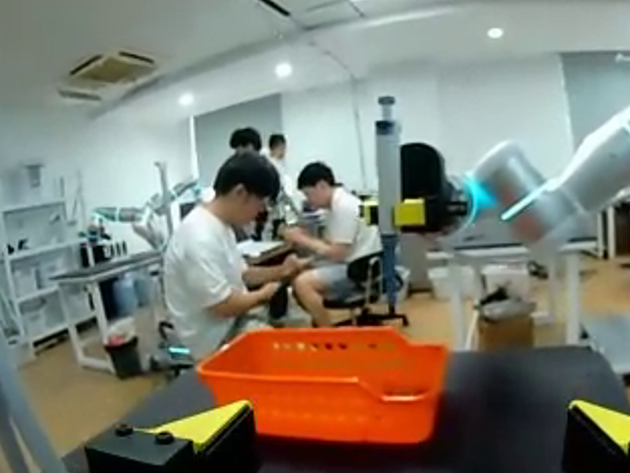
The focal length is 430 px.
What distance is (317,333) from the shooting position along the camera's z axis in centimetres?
58.3

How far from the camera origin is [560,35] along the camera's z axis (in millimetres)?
3655

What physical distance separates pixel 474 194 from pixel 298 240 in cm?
222.9

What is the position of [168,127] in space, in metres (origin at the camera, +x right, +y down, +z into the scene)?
(-2.371, -1.686, 6.340)

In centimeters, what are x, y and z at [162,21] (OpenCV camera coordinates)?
(-134.0, -173.9, 305.3)

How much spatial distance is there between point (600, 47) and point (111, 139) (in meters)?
6.379

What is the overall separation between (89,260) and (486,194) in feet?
16.319

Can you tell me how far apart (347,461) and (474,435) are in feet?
0.462

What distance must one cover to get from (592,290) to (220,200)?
10.060ft

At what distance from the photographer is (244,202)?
1525 millimetres

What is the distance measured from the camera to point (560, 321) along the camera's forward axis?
8.113 ft

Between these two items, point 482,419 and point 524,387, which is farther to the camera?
point 524,387

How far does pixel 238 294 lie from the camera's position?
1471mm

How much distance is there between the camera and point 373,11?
11.410ft

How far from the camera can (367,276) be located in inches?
87.79

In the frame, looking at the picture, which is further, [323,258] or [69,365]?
[69,365]

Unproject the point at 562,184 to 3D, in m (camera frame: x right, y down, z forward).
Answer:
(0.359, -0.081, 0.548)

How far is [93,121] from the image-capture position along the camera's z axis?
16.496 ft

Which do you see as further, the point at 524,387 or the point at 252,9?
the point at 252,9

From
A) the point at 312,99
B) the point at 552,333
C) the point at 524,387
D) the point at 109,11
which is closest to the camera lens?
the point at 524,387

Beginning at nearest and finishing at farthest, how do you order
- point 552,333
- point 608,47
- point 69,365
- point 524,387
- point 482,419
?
point 482,419 → point 524,387 → point 552,333 → point 69,365 → point 608,47

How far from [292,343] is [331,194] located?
2321mm

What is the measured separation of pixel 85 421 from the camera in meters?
2.123
